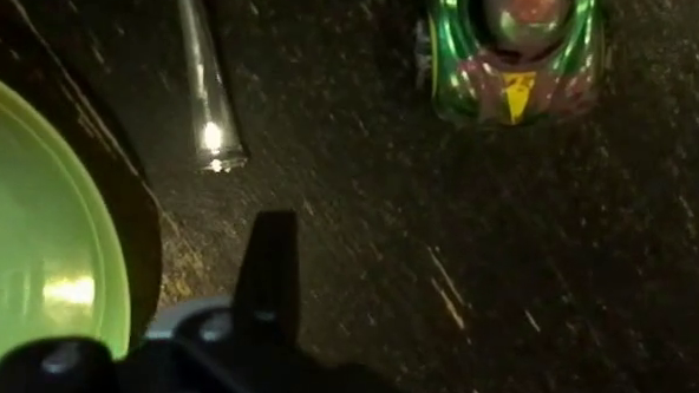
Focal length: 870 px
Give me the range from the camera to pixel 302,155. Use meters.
about 0.298 m
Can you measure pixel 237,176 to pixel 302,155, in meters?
about 0.024 m
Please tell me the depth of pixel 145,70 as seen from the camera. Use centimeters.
about 29.0 cm
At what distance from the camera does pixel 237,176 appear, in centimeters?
about 30.1 cm
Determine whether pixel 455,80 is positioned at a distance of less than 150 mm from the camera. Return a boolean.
false
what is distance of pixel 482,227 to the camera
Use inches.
about 12.0 in
